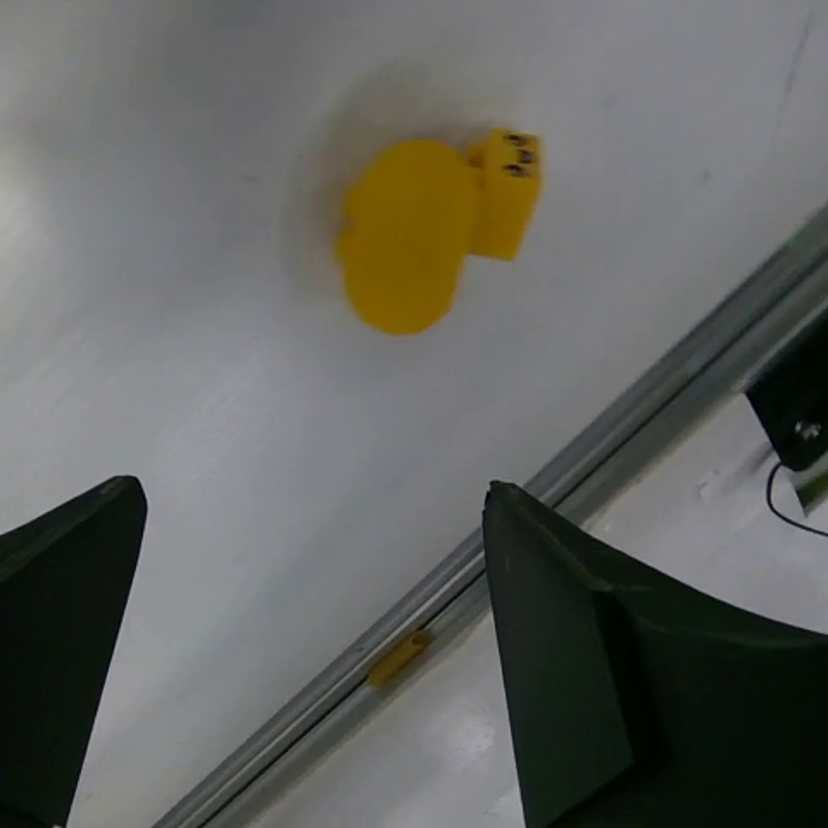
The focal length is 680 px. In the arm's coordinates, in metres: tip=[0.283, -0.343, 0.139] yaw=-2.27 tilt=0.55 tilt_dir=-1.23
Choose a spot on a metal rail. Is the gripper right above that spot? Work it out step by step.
Metal rail: at (640, 406)
Spot straight below the gripper: (219, 339)
Offset right in the picture ≈ 0.204 m
Offset up in the picture ≈ -0.050 m
Picture right, in the arm's axes = (cos(yaw), sin(yaw)) = (cos(-2.27), sin(-2.27)) = (-0.644, -0.765)
Picture up, in the arm's axes = (-sin(yaw), cos(yaw)) = (0.765, -0.644)
Move = offset right * picture right + offset up * picture up = 0.204 * (-0.644, -0.765) + (-0.050) * (0.765, -0.644) = (-0.170, -0.124) m
Target = tip + move = (0.283, -0.343) + (-0.170, -0.124) = (0.113, -0.467) m
Length of the move = sqrt((-0.170)^2 + (-0.124)^2) = 0.210 m
Lined up (within 0.02 m)? 0.210 >= 0.02, so no
